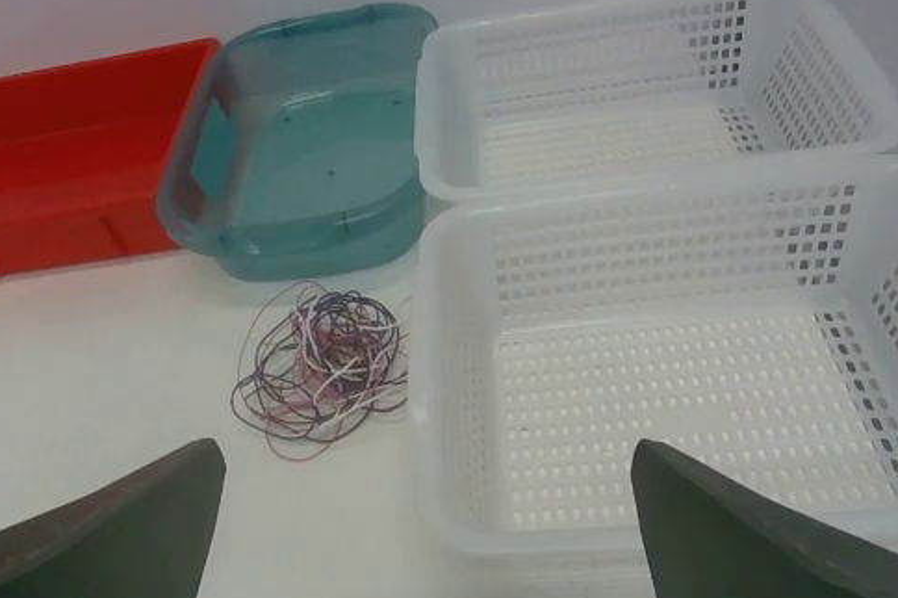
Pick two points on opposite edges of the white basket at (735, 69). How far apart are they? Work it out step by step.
Physical size: about 36.0 cm
Opposite edges: (415, 112), (870, 59)
Apparent size = sqrt((870 - 415)^2 + (112 - 59)^2) = 458 px
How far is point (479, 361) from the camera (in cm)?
53.0
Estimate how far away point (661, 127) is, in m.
0.707
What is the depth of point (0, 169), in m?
0.874
